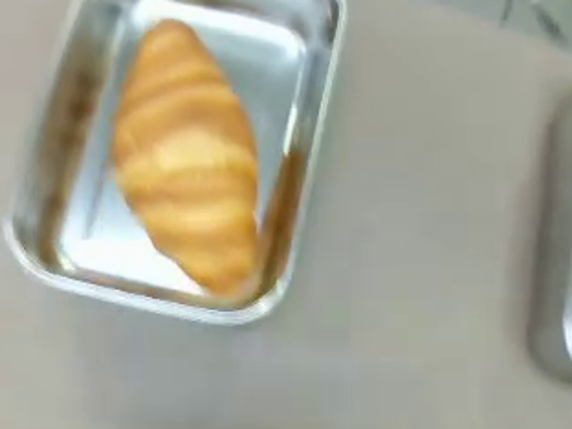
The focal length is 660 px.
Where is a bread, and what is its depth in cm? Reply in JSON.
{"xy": [187, 156], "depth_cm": 29.3}
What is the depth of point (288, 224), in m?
0.298
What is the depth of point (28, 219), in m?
0.290
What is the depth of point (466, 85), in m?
0.367
